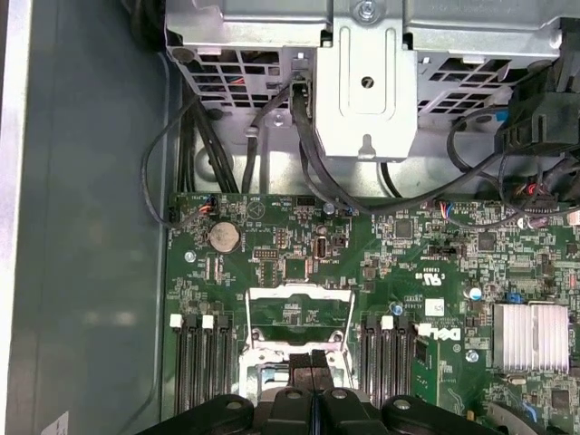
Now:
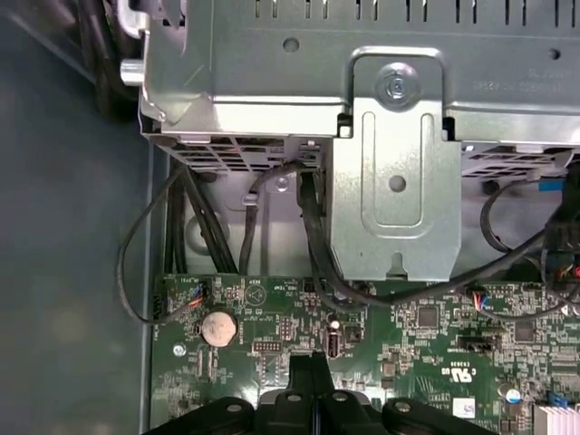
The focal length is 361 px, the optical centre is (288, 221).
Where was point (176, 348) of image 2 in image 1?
[187, 255]
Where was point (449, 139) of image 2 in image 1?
[408, 49]
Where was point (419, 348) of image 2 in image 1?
[396, 256]
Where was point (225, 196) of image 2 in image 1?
[230, 132]
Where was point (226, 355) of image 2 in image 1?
[230, 262]
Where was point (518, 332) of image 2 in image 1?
[481, 242]
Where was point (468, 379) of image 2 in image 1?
[438, 282]
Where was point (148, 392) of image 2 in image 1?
[163, 292]
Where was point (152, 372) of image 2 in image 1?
[166, 276]
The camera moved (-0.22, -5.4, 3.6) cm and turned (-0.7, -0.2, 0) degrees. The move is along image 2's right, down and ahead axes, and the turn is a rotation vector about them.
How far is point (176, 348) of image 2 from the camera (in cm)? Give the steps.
Same point in image 1: (187, 255)
Lens distortion: small
Corrected for the turn = (187, 255) rotated by (0.7, 0.2, 0) degrees = (188, 251)
Disparity in y = 251 - 348 = -97 px
Pixels from centre = 251 - 221 = 30 px
Depth = (focal length * move down - pixels from centre * move ahead) / disparity = (361 * (-5.4) - 30 * 3.6) / (-97) = (-1949.4 - 108) / (-97) = -2057.4 / (-97) = 21.2 cm
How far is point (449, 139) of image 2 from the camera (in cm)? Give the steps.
Same point in image 1: (408, 49)
Lens distortion: small
Corrected for the turn = (408, 49) rotated by (0.7, 0.2, 0) degrees = (410, 43)
Disparity in y = 43 - 139 = -96 px
Pixels from centre = 43 - 221 = -178 px
Depth = (focal length * move down - pixels from centre * move ahead) / disparity = (361 * (-5.4) - (-178) * 3.6) / (-96) = (-1949.4 - (-640.8)) / (-96) = -1308.6 / (-96) = 13.6 cm
